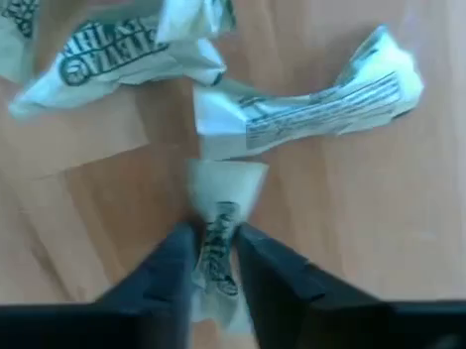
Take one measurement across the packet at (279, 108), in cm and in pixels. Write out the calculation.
Actual span ≈ 5.9 cm
Endpoints: (200, 134), (413, 65)
Span in the image = sqrt((413 - 200)^2 + (134 - 65)^2) = 224 px
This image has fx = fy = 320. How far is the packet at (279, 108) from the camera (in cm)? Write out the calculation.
Distance from the camera = focal length * actual span / span in the image = 320 * 5.9 / 224 = 8.4 cm
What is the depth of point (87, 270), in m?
0.121
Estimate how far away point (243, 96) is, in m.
0.090
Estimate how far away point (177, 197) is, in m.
0.106
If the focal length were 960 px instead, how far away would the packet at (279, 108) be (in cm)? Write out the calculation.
Distance from the camera = focal length * actual span / span in the image = 960 * 5.9 / 224 = 25.3 cm
